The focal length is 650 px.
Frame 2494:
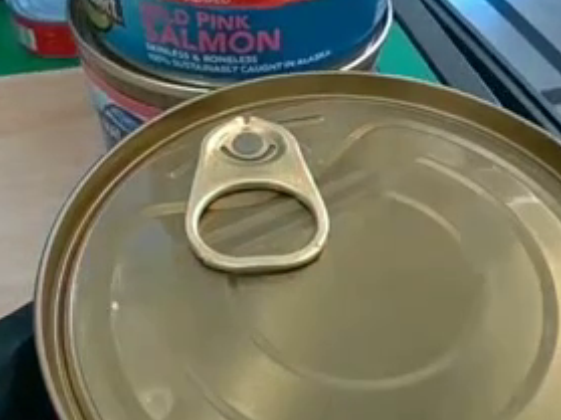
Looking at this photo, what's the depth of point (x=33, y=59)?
around 478 millimetres

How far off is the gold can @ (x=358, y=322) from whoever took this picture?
around 84 millimetres

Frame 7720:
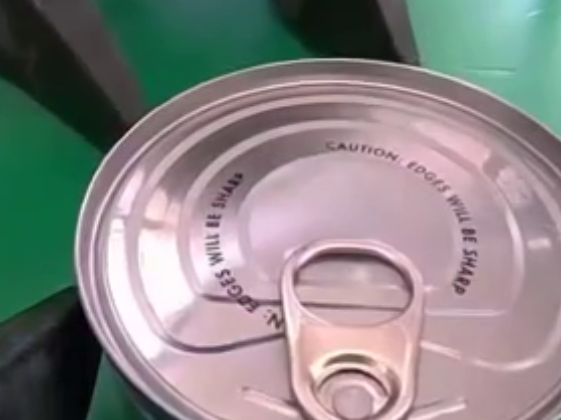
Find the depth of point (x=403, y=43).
around 171 millimetres

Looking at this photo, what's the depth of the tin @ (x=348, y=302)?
around 93 millimetres

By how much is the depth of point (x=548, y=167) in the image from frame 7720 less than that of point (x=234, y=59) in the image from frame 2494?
49 millimetres

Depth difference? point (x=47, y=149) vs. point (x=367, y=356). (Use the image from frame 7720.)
around 91 millimetres

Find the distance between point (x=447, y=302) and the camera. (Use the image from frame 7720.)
around 94 millimetres

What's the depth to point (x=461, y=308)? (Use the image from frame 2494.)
around 84 millimetres

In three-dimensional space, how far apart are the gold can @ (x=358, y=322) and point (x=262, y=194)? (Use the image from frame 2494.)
around 25 millimetres

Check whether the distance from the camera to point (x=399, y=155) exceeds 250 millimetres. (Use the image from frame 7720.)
no

